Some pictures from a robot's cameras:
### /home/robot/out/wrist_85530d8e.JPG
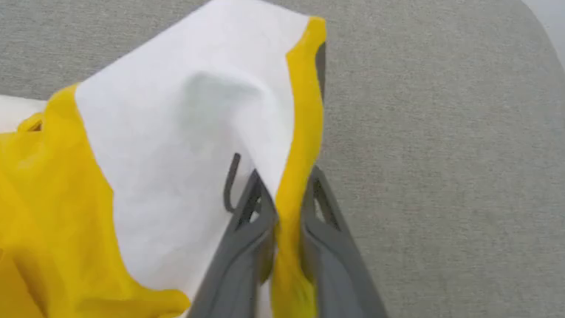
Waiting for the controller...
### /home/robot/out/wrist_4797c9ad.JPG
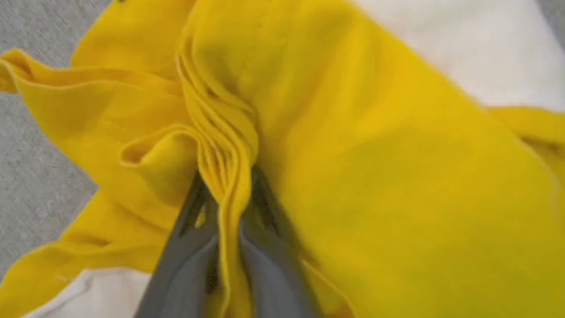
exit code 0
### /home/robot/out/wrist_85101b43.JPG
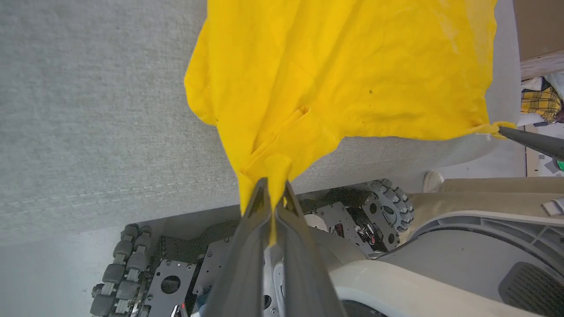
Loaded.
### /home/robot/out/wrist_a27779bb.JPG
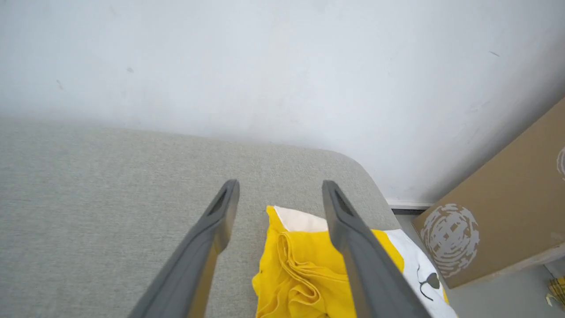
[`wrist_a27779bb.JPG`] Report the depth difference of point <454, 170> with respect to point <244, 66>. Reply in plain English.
Relative to the camera, point <454, 170> is deeper than point <244, 66> by 0.290 m.

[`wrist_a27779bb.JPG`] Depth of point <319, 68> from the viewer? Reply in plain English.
Point <319, 68> sits 0.413 m from the camera.

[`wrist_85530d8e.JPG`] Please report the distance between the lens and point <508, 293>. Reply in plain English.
Relative to the camera, point <508, 293> sits at a depth of 0.222 m.

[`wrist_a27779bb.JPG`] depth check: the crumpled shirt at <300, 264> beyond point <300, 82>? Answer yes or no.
no

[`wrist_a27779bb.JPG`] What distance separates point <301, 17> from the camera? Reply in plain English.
Measured from the camera, point <301, 17> is 0.350 m away.

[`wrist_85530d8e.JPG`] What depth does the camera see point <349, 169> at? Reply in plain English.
The range from the camera to point <349, 169> is 0.229 m.

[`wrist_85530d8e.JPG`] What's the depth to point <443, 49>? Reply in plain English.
The camera's distance to point <443, 49> comes out to 0.292 m.

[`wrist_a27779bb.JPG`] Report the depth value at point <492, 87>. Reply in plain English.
Relative to the camera, point <492, 87> sits at a depth of 0.475 m.

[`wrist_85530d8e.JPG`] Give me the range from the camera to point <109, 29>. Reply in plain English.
The distance from the camera to point <109, 29> is 0.241 m.

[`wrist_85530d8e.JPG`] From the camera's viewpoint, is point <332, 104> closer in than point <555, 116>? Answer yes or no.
yes

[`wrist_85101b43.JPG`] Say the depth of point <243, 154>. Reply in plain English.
Point <243, 154> has a depth from the camera of 0.128 m.

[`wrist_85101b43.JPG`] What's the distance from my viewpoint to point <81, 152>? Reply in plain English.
The range from the camera to point <81, 152> is 0.106 m.

